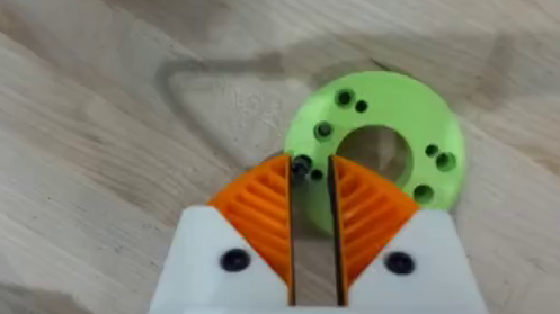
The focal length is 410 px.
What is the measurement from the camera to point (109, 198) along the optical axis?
237 millimetres

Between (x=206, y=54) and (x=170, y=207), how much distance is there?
86mm

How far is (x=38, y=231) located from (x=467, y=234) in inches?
9.46

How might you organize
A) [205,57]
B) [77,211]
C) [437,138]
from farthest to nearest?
[77,211] > [205,57] > [437,138]

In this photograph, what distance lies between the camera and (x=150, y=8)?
0.22 meters

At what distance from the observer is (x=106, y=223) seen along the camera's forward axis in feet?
0.79

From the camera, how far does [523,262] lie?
216 millimetres

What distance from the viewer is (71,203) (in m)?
0.24

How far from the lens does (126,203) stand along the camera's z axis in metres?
0.24

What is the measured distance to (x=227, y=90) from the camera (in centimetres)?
22.1

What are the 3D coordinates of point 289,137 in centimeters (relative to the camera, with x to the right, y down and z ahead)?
(0.5, -0.9, 20.2)

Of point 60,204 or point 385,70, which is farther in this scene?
point 60,204

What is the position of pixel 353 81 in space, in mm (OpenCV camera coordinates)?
(35, -36, 194)

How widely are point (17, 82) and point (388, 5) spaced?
202 millimetres

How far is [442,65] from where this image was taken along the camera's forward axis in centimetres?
20.7

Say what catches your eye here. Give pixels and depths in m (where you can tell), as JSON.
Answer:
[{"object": "small dark screw", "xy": [302, 169], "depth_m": 0.210}, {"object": "green ring", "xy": [438, 138]}]

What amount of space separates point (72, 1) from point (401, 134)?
18.4 cm

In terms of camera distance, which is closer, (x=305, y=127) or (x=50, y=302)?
(x=305, y=127)
